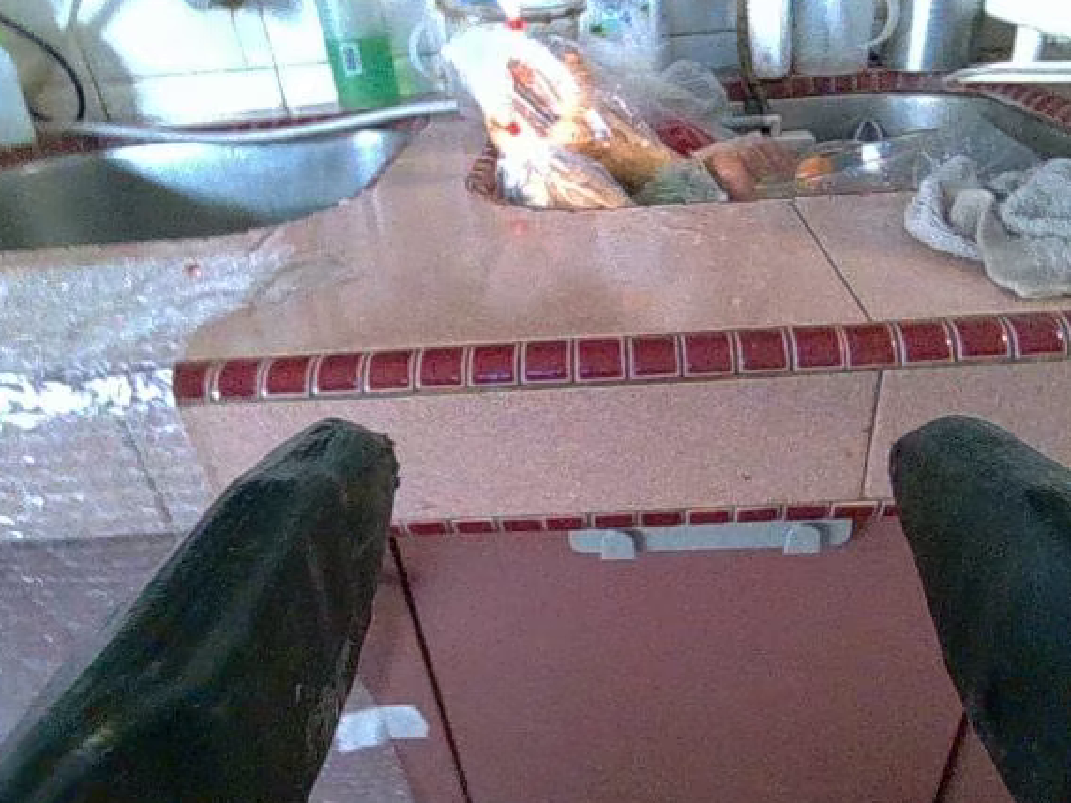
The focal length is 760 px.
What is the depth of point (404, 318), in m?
0.30
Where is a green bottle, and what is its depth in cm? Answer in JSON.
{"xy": [353, 30], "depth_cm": 68.9}
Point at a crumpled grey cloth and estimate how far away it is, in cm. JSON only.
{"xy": [1049, 209], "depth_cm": 29.8}
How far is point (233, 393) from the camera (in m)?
0.28
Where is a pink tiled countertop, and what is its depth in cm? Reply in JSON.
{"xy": [608, 267], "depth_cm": 33.3}
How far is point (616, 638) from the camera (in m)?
0.43
